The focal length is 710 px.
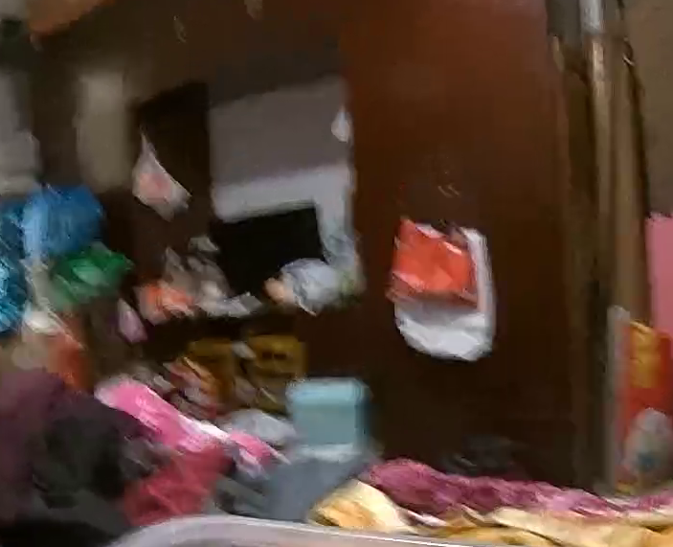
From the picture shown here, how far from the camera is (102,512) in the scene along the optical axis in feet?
3.237

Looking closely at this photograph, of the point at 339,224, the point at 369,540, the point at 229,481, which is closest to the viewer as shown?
the point at 369,540

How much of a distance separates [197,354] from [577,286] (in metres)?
1.607

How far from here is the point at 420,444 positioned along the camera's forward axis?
2.523 metres

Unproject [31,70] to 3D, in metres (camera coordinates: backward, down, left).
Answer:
(-3.603, -1.179, 1.707)

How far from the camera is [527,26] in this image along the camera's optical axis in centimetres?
223.5

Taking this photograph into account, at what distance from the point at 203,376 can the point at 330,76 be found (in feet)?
4.489

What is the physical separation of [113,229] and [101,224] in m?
0.062

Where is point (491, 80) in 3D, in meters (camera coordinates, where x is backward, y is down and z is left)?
(-2.316, -0.661, -0.489)

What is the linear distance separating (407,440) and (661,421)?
92.1 cm

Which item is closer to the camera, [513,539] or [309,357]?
[513,539]

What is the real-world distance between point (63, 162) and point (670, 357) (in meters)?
2.972

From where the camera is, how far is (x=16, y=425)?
1.241 meters

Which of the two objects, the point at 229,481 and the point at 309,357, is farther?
the point at 309,357

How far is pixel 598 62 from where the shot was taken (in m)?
2.484

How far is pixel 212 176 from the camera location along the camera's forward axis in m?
3.557

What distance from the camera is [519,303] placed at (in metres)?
2.315

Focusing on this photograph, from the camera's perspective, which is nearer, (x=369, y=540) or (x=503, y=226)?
(x=369, y=540)

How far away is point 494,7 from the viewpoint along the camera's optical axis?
90.16 inches

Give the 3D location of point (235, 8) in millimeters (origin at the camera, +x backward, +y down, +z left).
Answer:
(-2841, -1117, 457)

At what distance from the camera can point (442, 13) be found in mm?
2384

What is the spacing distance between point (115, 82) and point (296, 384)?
1.724m

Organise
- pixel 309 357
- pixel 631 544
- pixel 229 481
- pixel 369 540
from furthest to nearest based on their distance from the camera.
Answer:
1. pixel 309 357
2. pixel 229 481
3. pixel 631 544
4. pixel 369 540
